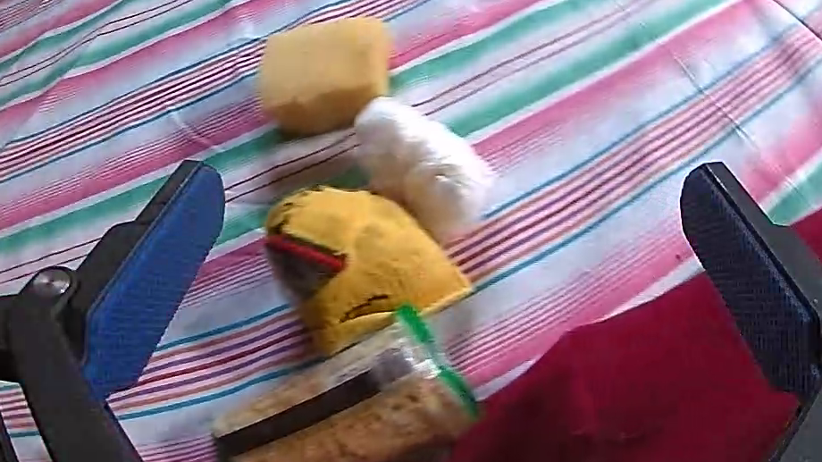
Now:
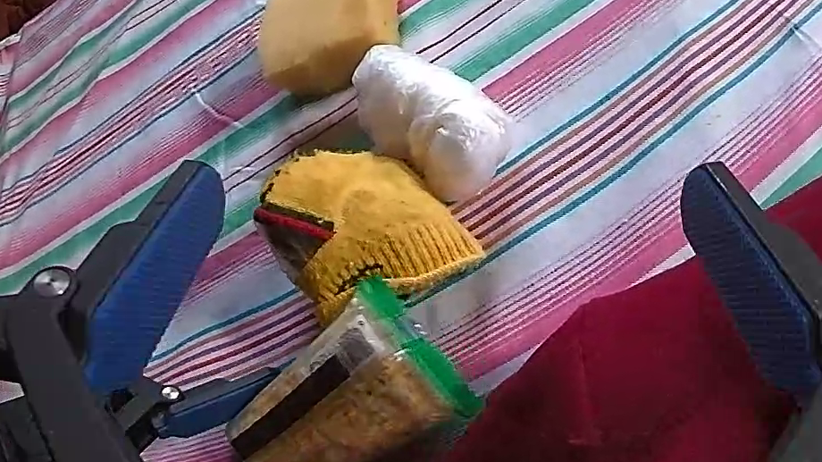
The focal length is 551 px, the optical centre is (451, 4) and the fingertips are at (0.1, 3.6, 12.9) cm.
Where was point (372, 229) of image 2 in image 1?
[381, 262]
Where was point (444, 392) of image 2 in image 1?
[467, 408]
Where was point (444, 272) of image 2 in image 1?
[440, 302]
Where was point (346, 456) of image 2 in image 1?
out of view
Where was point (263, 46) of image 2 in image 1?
[258, 79]
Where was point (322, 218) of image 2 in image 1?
[336, 250]
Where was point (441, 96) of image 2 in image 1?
[440, 148]
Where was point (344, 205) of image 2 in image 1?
[356, 238]
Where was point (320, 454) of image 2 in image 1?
[328, 460]
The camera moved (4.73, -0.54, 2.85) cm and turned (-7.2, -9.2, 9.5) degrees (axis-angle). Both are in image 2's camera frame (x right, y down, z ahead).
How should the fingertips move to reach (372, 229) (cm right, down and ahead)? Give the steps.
Match in image 1: (381, 262)
Lens distortion: noticeable, but triangulation still works here
With the camera's turn undone = (381, 262) rotated by (7.2, 9.2, -9.5) degrees = (507, 182)
Parallax in x = 507 − 372 = 135 px
Pixels from centre = 507 − 451 = 56 px
Depth = (focal length × move right − pixels from centre × move ahead) ÷ parallax = (551 × 4.73 − 56 × 2.85) ÷ 135 = (2606.23 − 159.6) ÷ 135 = 2446.63 ÷ 135 = 18.1 cm
Right of the camera ≈ -2.8 cm
Down from the camera ≈ 7.9 cm
Offset = (right, down, depth) − fingertips = (-2.8, 7.9, 18.1) − (0.1, 3.6, 12.9) = (-2.9, 4.3, 5.2) cm
If I closed now, would that point be between the fingertips? no
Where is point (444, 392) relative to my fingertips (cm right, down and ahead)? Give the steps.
Match in image 1: (467, 408)
Lens distortion: too large to triangulate
Depth by eye ≈ 14.7 cm
Right of the camera ≈ -0.2 cm
Down from the camera ≈ 12.7 cm
Offset = (right, down, depth) − fingertips = (-0.2, 12.7, 14.7) − (0.1, 3.6, 12.9) = (-0.3, 9.1, 1.8) cm
If I closed now, would that point be between the fingertips? no
